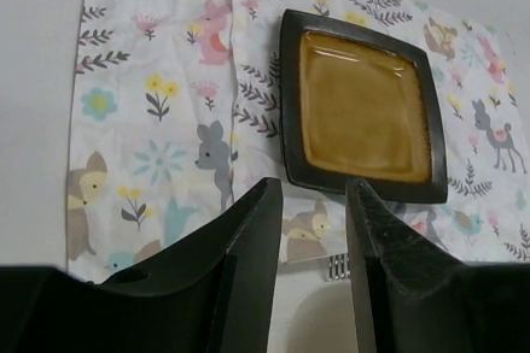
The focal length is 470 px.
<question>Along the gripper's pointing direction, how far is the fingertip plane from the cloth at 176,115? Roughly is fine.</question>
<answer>about 7 inches</answer>
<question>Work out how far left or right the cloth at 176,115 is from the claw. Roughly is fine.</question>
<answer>5 inches left</answer>
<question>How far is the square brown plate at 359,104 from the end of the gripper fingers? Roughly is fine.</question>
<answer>about 14 inches</answer>
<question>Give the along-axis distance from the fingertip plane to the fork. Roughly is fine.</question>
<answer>about 4 inches</answer>
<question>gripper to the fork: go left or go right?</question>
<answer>right</answer>
